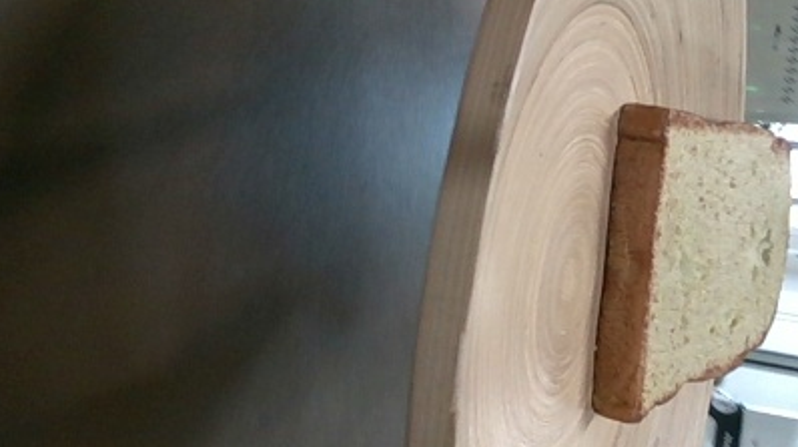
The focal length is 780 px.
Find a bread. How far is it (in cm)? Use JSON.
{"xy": [696, 227], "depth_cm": 28.3}
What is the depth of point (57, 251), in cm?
14.0
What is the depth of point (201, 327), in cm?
18.0
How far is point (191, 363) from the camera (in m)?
0.178
